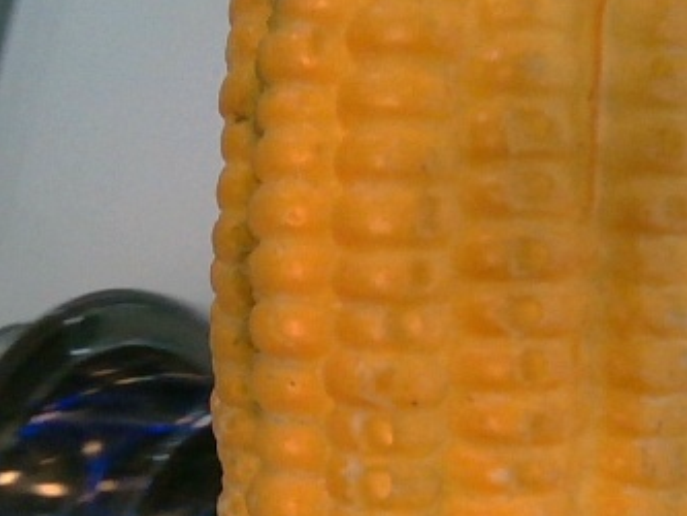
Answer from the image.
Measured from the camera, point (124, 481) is 37.3 centimetres away.
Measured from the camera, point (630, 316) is 6.0 centimetres away.
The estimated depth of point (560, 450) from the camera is 5.9 centimetres.
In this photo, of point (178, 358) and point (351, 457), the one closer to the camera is point (351, 457).
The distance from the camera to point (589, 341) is 6.0 centimetres.
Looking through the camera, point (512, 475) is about 5.8 centimetres away.
